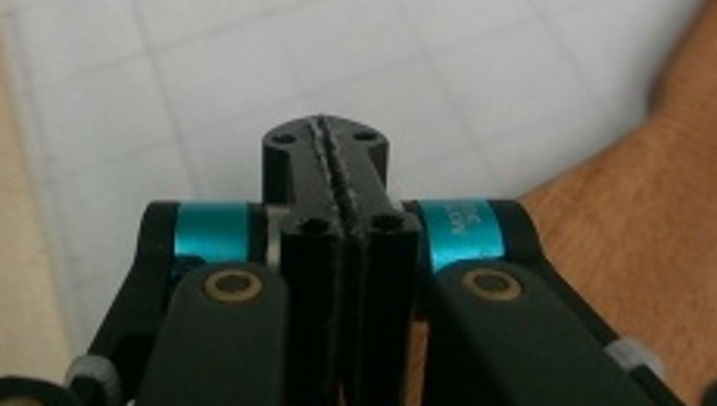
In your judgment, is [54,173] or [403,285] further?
[54,173]

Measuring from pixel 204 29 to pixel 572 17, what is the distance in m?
0.070

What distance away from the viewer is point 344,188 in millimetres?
80

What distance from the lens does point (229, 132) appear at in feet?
0.390

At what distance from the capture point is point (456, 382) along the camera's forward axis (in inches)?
2.61

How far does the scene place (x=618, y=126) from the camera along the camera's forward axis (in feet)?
0.413

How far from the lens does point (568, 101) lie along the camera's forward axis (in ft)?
0.417

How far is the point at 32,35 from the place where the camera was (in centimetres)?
12.2

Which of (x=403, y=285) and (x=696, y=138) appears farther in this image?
(x=696, y=138)

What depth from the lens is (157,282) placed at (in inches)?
2.84

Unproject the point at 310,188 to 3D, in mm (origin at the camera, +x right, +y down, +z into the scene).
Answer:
(-6, -2, 79)

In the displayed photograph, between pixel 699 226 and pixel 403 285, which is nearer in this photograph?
pixel 403 285

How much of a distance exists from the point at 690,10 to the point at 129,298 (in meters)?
0.119

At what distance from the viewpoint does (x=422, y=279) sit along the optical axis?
0.077 m

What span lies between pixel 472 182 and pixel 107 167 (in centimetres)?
6.3

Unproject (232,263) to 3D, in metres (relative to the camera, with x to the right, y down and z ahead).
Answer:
(-0.013, 0.006, 0.068)

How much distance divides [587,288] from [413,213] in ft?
0.141

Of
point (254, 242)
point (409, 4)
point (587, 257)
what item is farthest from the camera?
point (409, 4)

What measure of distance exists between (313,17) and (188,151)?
0.119 feet

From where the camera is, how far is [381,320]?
0.244 ft

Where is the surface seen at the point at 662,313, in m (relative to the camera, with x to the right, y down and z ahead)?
(0.044, 0.016, 0.110)

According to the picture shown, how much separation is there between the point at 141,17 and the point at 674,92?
0.096m

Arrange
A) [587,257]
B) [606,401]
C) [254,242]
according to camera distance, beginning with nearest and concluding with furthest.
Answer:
[606,401] < [254,242] < [587,257]
